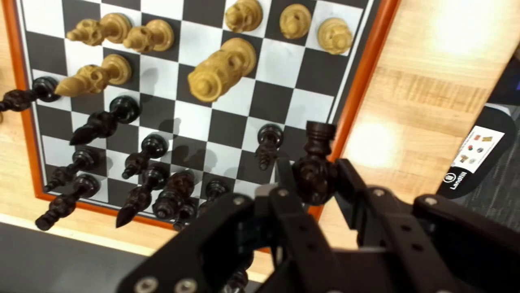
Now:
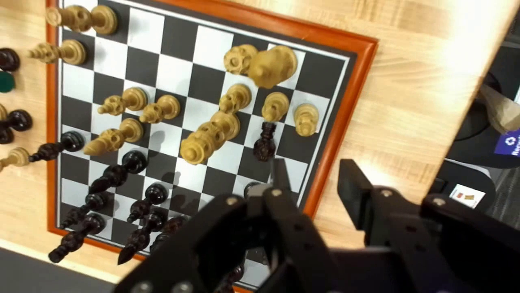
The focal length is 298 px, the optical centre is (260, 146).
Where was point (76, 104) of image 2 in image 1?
[45, 42]
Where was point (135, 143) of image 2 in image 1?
[123, 86]
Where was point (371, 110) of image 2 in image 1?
[411, 23]
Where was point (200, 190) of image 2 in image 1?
[205, 139]
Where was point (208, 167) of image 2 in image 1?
[213, 110]
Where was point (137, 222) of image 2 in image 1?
[135, 179]
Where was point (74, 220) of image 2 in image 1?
[61, 181]
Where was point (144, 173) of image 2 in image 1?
[137, 123]
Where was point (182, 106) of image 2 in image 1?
[176, 34]
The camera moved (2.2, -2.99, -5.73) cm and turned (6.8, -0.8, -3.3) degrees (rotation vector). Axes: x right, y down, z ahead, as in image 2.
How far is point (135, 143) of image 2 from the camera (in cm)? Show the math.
In image 1: (123, 86)
Lens distortion: small
Corrected for the turn = (123, 86) rotated by (-6.8, 0.8, 3.3) degrees = (133, 115)
Shift in y = 115 − 143 = -28 px
Pixels from centre = 115 − 146 = -31 px
Depth = (focal length × move down − pixels from centre × move ahead) ÷ shift = (298 × (-2.99) − (-31) × (-5.73)) ÷ (-28) = (-891.02 − 177.63) ÷ (-28) = -1068.65 ÷ (-28) = 38.2 cm
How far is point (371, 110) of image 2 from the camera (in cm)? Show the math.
In image 1: (411, 23)
Lens distortion: small
Corrected for the turn = (411, 23) rotated by (-6.8, 0.8, 3.3) degrees = (416, 70)
Shift in x = 416 − 371 = 45 px
Pixels from centre = 416 − 260 = 156 px
Depth = (focal length × move right − pixels from centre × move ahead) ÷ shift = (298 × 2.2 − 156 × (-5.73)) ÷ 45 = (655.6 − (-893.88)) ÷ 45 = 1549.48 ÷ 45 = 34.4 cm
